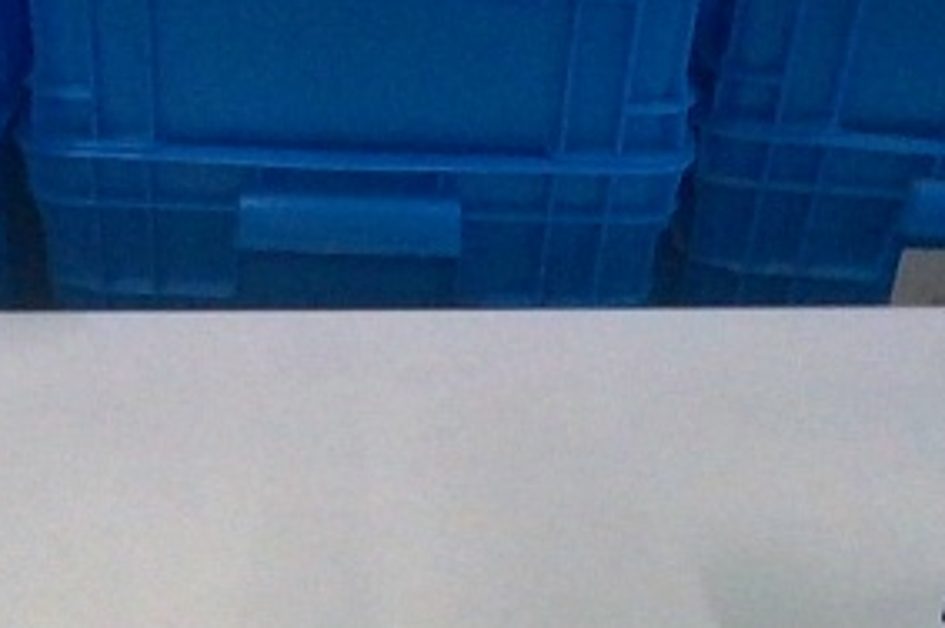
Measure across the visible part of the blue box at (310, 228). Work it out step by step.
True size ~ 29.2 cm
Edges: (46, 223), (661, 236)
Size in pixels = sqrt((661 - 46)**2 + (236 - 223)**2) = 615 px
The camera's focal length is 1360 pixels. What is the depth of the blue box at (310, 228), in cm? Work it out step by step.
Depth = focal length * true size / size in pixels = 1360 * 29.2 / 615 = 64.6 cm
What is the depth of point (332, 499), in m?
0.494
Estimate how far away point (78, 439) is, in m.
0.523
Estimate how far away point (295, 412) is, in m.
0.538
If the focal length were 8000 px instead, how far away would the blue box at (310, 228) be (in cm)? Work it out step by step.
Depth = focal length * true size / size in pixels = 8000 * 29.2 / 615 = 379.8 cm
